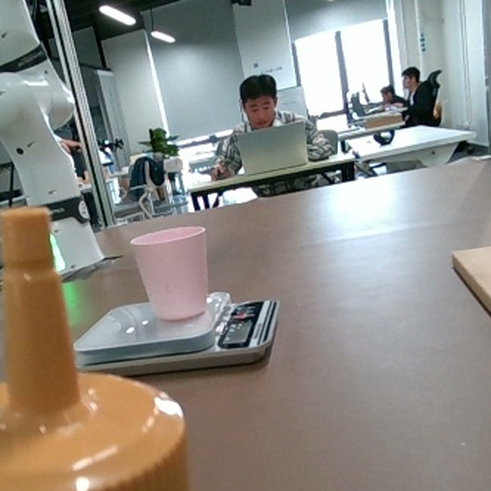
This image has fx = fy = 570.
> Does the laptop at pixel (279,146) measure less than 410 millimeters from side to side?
Yes
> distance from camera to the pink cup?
It's roughly 547 millimeters from the lens.
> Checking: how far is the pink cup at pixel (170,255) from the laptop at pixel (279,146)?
I'd say 2330 millimeters.
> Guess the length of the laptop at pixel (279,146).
Best guess, 312 millimeters.
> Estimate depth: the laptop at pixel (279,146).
It's about 2708 millimeters away.
